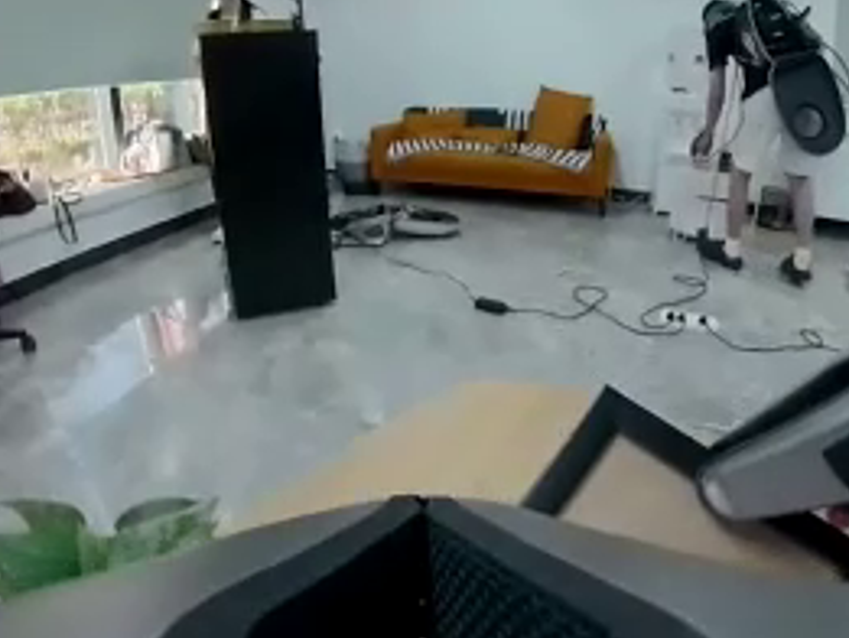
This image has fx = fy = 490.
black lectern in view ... Y.
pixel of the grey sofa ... Grey sofa not found.
